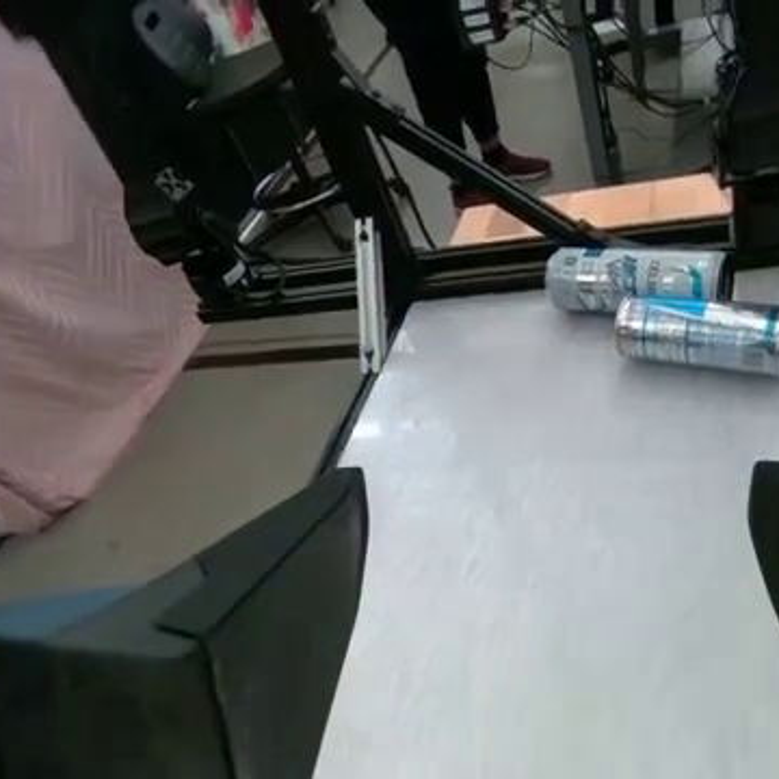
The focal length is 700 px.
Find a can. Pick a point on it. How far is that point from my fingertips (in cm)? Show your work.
Where the fingertips would meet: pixel (552, 509), depth: about 10.9 cm
Can: pixel (732, 336), depth: about 51.5 cm
Ahead = object depth - fingertip depth = 51.5 - 10.9 = 40.6 cm
Right of the fingertips: about 17.2 cm
Down from the fingertips: about -5.8 cm
Total distance = sqrt(ahead^2 + right^2 + down^2) = sqrt(40.6^2 + 17.2^2 + (-5.8)^2) = 44.5 cm
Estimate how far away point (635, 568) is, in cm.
45.5
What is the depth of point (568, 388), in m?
0.594
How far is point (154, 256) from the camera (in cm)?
75.5
